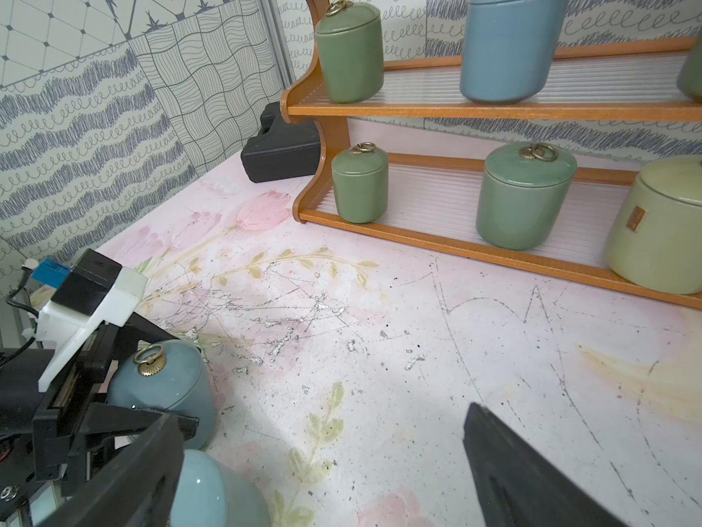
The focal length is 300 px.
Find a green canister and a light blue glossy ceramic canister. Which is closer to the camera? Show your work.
Green canister: pixel (347, 31), depth ≈ 31.2 cm
Light blue glossy ceramic canister: pixel (511, 37), depth ≈ 24.1 cm
Comparison: 24.1 < 31.2
Answer: light blue glossy ceramic canister
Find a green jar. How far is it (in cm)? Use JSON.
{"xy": [529, 171], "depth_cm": 28.8}
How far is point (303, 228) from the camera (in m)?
0.479
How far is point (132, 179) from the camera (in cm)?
62.1
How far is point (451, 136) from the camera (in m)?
0.560
